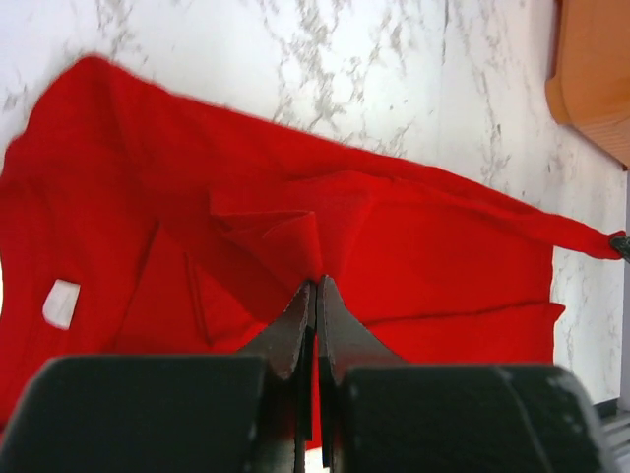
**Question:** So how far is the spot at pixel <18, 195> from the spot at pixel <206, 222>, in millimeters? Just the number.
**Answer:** 108

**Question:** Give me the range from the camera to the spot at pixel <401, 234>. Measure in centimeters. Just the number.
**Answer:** 38.8

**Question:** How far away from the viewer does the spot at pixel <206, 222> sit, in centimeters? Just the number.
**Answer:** 27.0

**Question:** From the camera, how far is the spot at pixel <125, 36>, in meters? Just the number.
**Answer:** 0.257

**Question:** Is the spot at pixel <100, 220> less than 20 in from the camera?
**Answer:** Yes

